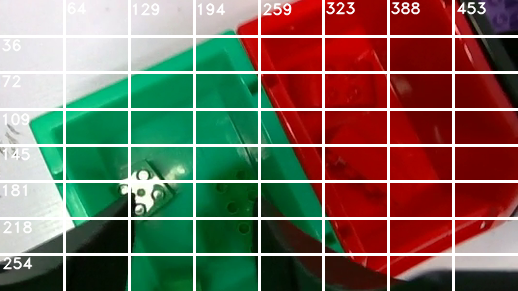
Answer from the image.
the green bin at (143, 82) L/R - Left.
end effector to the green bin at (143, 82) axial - 7.6 centimeters.
